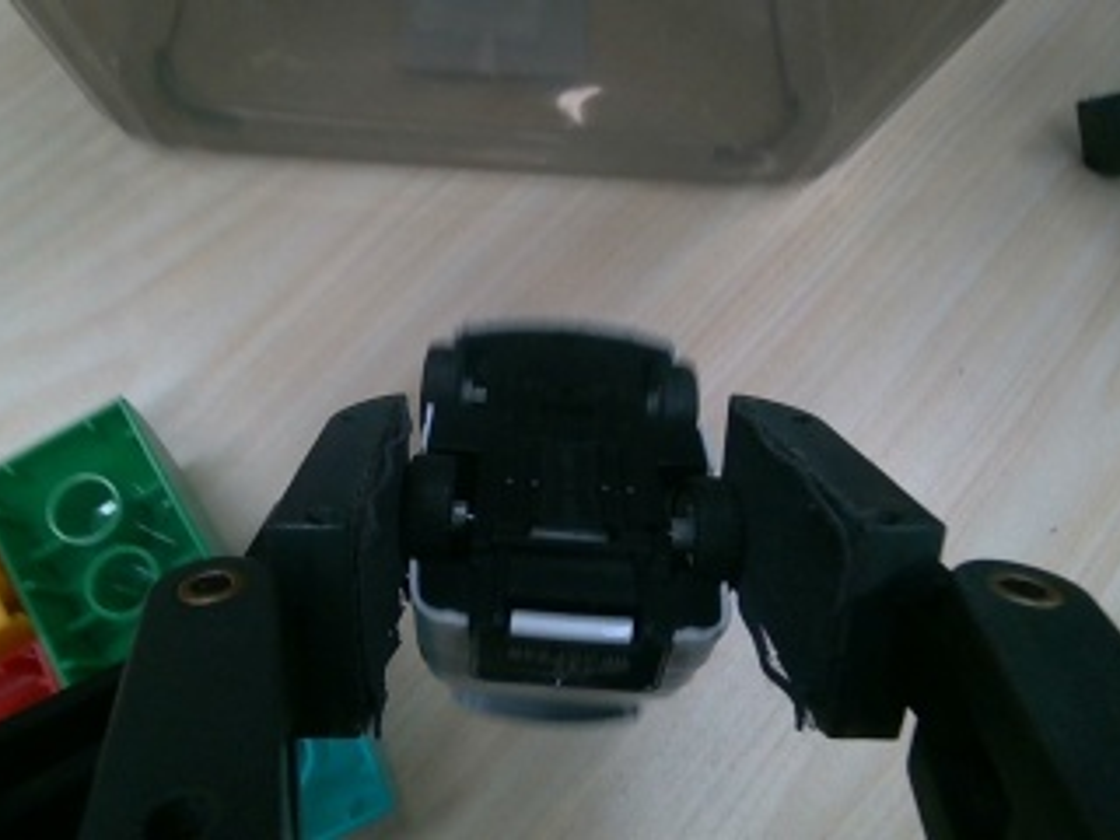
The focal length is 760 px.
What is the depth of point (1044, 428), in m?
0.18
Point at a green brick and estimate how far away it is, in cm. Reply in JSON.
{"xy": [92, 519], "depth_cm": 14.5}
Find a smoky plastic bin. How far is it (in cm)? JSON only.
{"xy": [656, 89], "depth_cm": 20.5}
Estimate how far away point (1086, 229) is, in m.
0.20
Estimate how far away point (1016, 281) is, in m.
0.20
